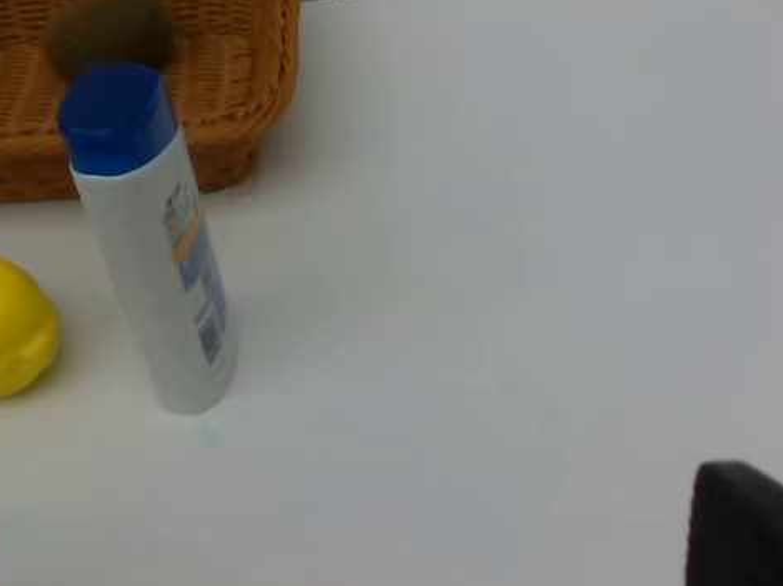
<question>Would the tube remain out ahead of the end effector after it moves 100 millimeters forward? True or false?</question>
<answer>True.</answer>
<question>am I lined up on the tube to within 40 millimeters
True or false?</question>
<answer>False.</answer>
